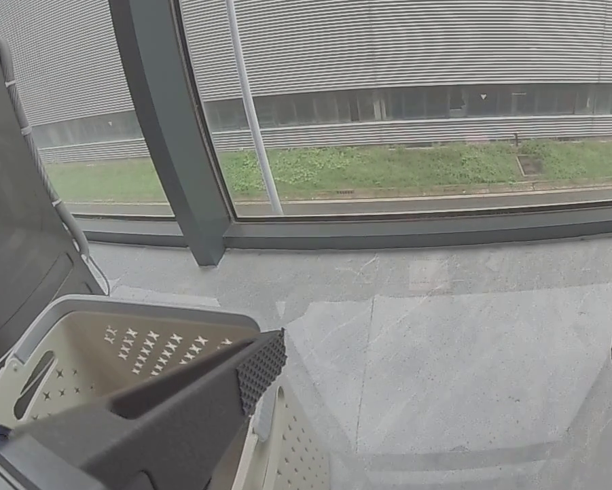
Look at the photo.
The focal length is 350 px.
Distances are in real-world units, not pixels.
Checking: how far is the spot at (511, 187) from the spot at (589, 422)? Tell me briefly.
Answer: It's about 24.4 in.
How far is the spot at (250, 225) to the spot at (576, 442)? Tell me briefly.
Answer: I get 38.2 in.
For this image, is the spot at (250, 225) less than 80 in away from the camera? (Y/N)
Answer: Y
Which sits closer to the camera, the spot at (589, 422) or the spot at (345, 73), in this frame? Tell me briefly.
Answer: the spot at (589, 422)
